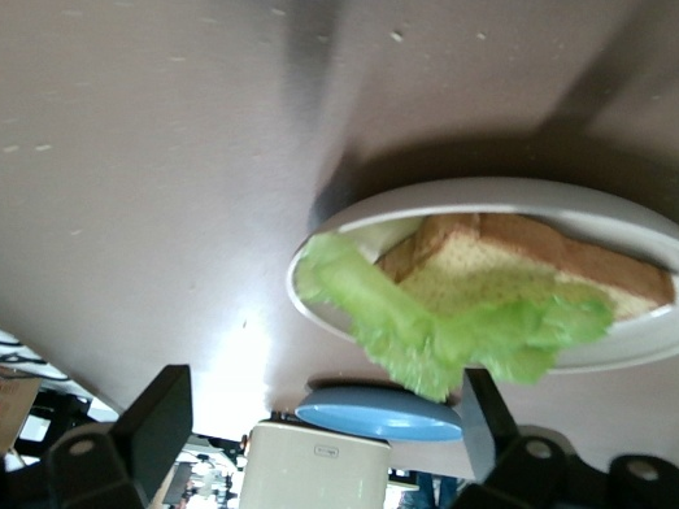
measured depth of the blue plate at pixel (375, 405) (cm): 50.0
side offset from the fingertips to the blue plate (cm): 2.4 right
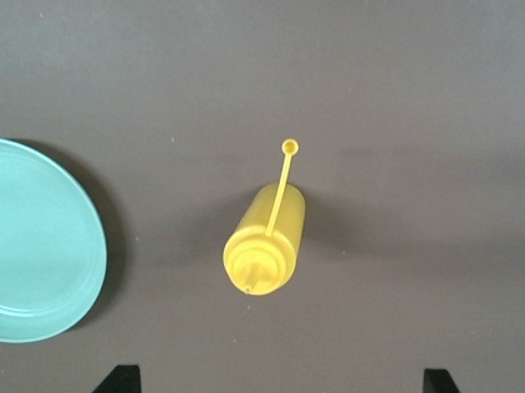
measured depth of the mint-green plate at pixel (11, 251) (cm): 45.9
side offset from the fingertips to the mint-green plate (cm): 28.1 left
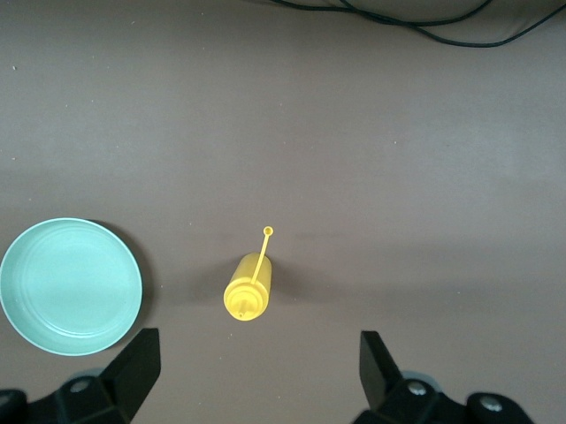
measured depth of the mint-green plate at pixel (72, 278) (cm): 49.4
side offset from the fingertips to the mint-green plate (cm): 29.7 left
